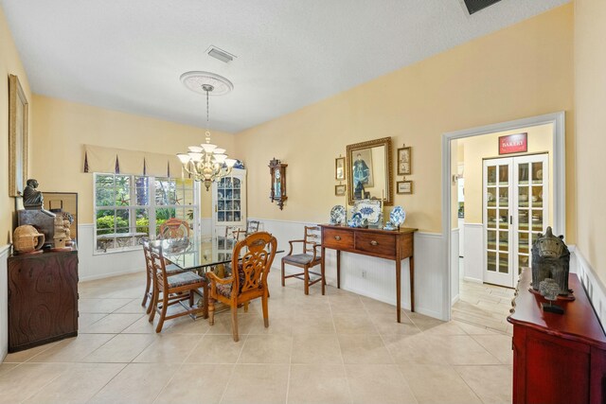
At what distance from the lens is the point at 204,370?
198cm

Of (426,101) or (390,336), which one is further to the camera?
(426,101)

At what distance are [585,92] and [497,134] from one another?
2556 millimetres

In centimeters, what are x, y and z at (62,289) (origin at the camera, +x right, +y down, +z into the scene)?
(-232, 85, 242)

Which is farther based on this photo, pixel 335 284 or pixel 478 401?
pixel 335 284

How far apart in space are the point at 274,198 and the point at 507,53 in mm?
3797

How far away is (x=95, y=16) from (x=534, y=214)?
5779 mm

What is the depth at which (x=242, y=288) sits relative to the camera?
2.52 metres

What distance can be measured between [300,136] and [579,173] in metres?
3.45

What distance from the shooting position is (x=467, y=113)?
2.64 meters

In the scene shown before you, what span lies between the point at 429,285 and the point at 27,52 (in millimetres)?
5168

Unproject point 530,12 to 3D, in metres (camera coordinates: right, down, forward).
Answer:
(2.00, -1.67, 2.22)

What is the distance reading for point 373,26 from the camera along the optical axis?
237 centimetres

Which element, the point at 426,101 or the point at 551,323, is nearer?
the point at 551,323

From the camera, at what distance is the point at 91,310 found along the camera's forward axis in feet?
10.0

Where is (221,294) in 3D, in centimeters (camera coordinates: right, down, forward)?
(-85, 96, 261)

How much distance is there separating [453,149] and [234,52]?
9.04 ft

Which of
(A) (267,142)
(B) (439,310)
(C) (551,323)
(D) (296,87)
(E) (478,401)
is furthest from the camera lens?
(A) (267,142)

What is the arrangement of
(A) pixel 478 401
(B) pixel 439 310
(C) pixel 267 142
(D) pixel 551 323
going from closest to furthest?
(D) pixel 551 323 < (A) pixel 478 401 < (B) pixel 439 310 < (C) pixel 267 142

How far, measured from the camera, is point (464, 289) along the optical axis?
3789 mm

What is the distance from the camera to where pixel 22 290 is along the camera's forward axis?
7.36 feet

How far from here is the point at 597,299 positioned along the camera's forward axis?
1.24 metres

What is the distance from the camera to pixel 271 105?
4.28 m
